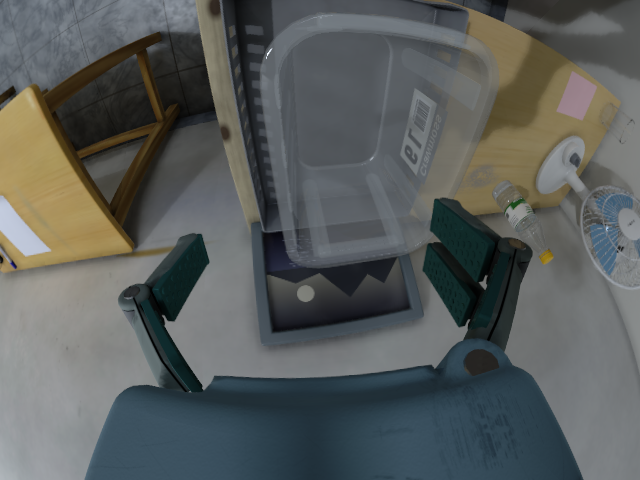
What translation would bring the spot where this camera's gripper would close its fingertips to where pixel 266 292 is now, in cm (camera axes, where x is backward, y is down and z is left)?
(-29.3, 8.8, 9.0)

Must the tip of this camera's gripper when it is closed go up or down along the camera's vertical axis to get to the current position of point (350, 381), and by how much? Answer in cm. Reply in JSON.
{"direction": "down", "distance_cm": 2.4}

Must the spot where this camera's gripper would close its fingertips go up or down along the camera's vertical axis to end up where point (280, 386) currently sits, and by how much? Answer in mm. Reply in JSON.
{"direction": "down", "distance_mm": 25}

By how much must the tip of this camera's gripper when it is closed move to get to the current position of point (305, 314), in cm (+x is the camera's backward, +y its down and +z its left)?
(-29.0, 12.5, 2.3)

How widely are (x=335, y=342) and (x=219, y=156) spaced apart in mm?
637

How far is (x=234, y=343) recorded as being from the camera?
15.86 inches

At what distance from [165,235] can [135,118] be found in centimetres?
77.8

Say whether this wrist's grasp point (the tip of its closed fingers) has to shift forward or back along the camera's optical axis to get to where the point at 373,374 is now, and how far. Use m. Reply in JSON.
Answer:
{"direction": "back", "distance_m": 0.088}

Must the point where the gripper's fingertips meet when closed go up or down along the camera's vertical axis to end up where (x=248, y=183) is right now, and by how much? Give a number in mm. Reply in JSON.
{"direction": "up", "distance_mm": 94}

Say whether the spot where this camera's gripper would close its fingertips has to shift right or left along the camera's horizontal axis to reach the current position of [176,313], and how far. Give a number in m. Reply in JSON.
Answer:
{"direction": "left", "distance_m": 0.059}

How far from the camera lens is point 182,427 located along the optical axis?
2.7cm

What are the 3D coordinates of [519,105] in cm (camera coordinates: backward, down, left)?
(-32.7, -25.0, -37.2)

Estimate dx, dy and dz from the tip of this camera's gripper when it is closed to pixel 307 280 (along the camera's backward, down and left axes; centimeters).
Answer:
(-31.2, 7.0, 2.0)

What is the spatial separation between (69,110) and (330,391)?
1.490m

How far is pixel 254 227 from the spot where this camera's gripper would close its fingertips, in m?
0.359

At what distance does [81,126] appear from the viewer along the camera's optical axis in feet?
2.514

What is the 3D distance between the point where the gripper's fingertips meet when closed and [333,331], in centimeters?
31.3

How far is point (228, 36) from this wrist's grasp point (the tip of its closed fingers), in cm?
21.7

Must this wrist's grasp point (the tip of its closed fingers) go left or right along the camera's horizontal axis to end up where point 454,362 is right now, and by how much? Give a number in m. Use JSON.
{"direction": "right", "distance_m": 0.027}

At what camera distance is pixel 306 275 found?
446 millimetres
